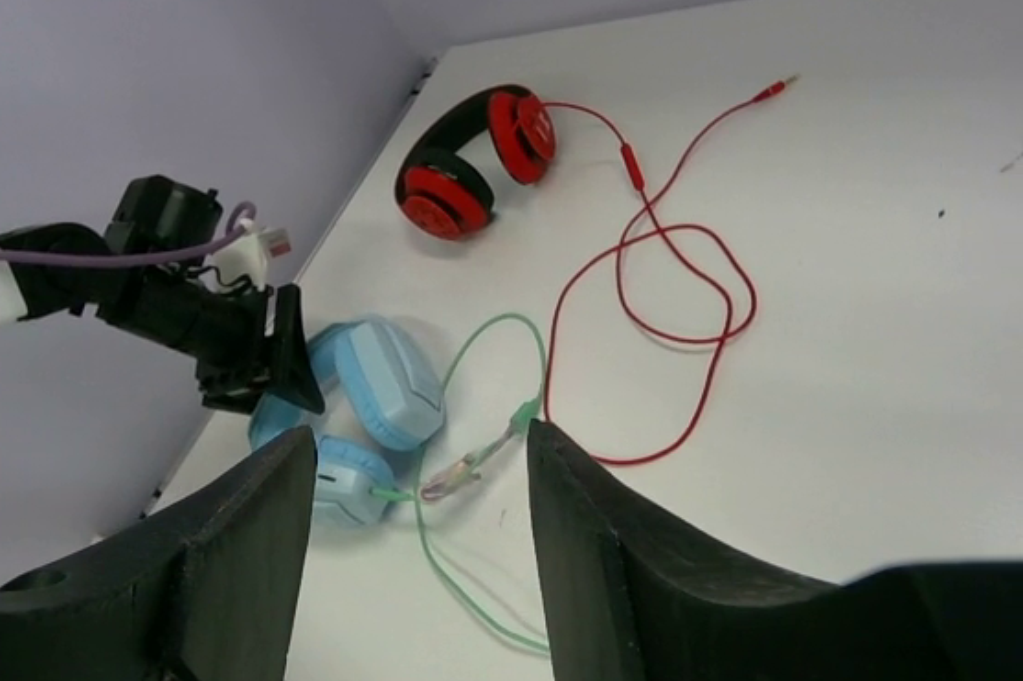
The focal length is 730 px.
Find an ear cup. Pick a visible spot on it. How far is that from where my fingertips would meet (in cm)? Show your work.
Where the fingertips would meet: pixel (420, 439), depth ≈ 14.9 cm
Ear cup: pixel (518, 118), depth ≈ 62.8 cm
Forward = object depth - fingertip depth = 62.8 - 14.9 = 47.9 cm
Right of the fingertips ≈ 6.8 cm
Down from the fingertips ≈ -21.5 cm
Total distance = sqrt(forward^2 + right^2 + down^2) = sqrt(47.9^2 + 6.8^2 + (-21.5)^2) = 52.9 cm
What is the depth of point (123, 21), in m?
0.74
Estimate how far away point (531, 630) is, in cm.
45.5
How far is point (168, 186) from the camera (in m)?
0.55
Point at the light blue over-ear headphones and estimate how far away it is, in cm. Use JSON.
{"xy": [388, 377], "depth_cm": 56.4}
